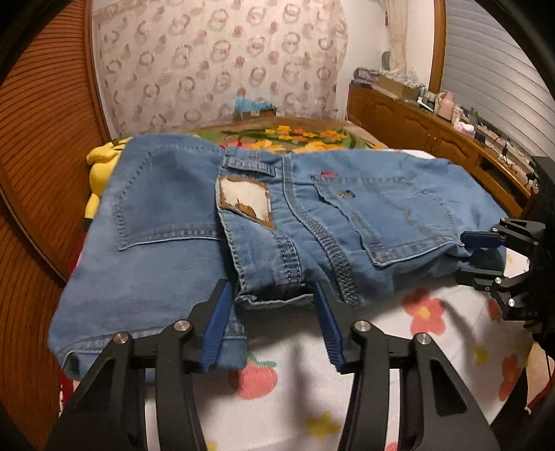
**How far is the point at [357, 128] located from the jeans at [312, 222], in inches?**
53.6 inches.

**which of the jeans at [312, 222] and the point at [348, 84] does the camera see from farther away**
The point at [348, 84].

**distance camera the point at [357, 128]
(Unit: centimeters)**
120.9 centimeters.

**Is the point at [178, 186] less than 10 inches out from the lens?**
Yes.

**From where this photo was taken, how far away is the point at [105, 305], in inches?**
3.9 inches.

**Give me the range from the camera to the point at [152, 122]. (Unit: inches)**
56.6 inches.

